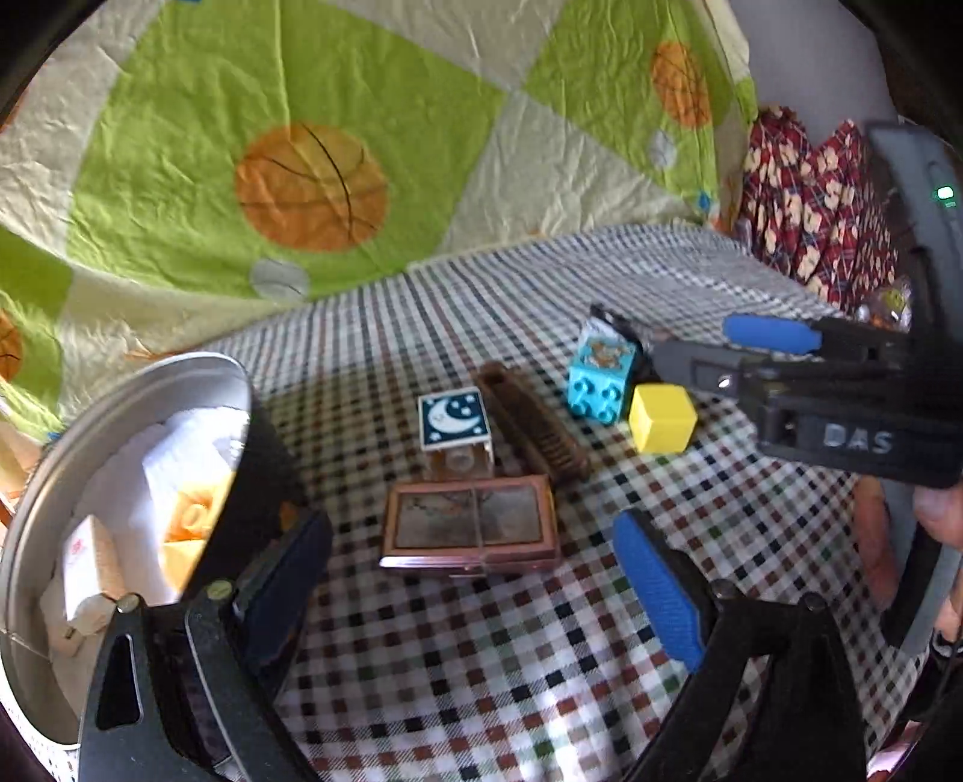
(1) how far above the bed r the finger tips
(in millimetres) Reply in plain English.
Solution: The tips are 34 millimetres up.
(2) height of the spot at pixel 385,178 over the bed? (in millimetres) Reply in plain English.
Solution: Its height is 121 millimetres.
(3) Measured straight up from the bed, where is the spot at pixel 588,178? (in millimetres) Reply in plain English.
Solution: Its height is 89 millimetres.
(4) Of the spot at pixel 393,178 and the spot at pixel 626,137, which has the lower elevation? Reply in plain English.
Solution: It's the spot at pixel 393,178.
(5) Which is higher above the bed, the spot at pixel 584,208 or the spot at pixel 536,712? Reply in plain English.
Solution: The spot at pixel 584,208 is higher.
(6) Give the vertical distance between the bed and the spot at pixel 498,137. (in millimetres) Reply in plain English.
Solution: Its height is 150 millimetres.
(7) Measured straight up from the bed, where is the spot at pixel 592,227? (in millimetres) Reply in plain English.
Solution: It's 17 millimetres up.
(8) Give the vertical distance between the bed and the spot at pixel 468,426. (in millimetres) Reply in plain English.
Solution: Its height is 30 millimetres.
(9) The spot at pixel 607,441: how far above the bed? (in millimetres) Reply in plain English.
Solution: It's 0 millimetres up.
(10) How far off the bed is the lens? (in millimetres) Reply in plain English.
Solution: The camera is at 147 millimetres.
